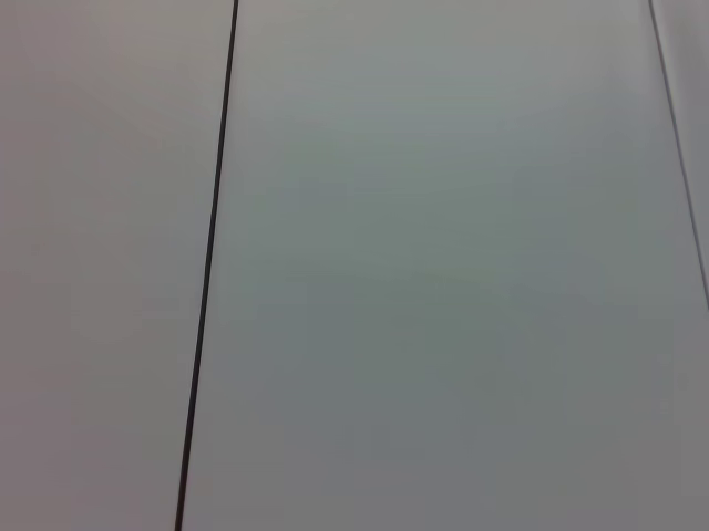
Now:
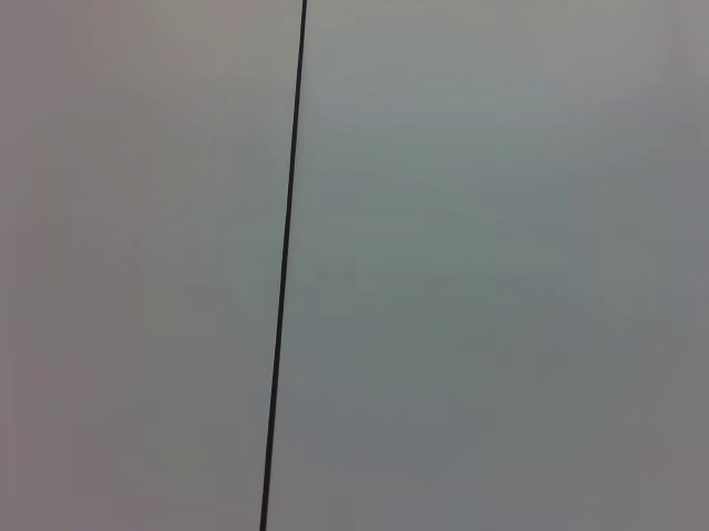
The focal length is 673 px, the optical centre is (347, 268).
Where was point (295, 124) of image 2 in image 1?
[223, 121]
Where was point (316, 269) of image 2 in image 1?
[240, 265]
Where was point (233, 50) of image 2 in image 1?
[161, 45]
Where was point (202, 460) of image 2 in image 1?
[117, 456]
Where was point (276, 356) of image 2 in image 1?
[197, 352]
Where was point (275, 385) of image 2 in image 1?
[195, 380]
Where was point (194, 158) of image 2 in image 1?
[118, 152]
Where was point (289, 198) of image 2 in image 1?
[215, 194]
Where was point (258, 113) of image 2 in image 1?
[186, 109]
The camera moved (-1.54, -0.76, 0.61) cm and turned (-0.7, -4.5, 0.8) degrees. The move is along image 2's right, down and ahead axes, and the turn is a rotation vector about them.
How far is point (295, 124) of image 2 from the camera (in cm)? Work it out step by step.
In image 1: (223, 121)
Lens distortion: small
Without the rotation = (223, 121) rotated by (0.7, 4.5, -0.8) degrees = (275, 115)
Disparity in x = 275 − 295 = -20 px
Pixels from centre = 275 − 347 = -72 px
Depth = (focal length × move right − pixels from centre × move ahead) ÷ disparity = (673 × (-1.54) − (-72) × 0.61) ÷ (-20) = (-1036.42 − (-43.92)) ÷ (-20) = -992.5 ÷ (-20) = 49.6 cm
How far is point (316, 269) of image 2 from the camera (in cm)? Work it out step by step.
In image 1: (240, 265)
Lens distortion: small
Without the rotation = (240, 265) rotated by (0.7, 4.5, -0.8) degrees = (294, 258)
Disparity in x = 294 − 316 = -22 px
Pixels from centre = 294 − 347 = -53 px
Depth = (focal length × move right − pixels from centre × move ahead) ÷ disparity = (673 × (-1.54) − (-53) × 0.61) ÷ (-22) = (-1036.42 − (-32.33)) ÷ (-22) = -1004.09 ÷ (-22) = 45.6 cm
